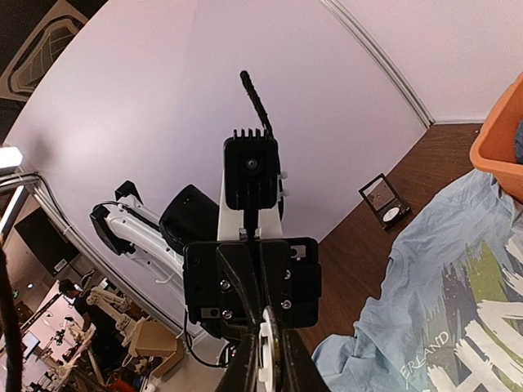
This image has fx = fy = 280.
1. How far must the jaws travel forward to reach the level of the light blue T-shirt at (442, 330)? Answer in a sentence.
For the fingertips to be even with the light blue T-shirt at (442, 330), the arm must advance 11.8 cm.
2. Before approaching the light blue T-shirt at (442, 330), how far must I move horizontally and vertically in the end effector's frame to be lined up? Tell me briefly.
Move the gripper 22.1 cm right and 17.9 cm down.
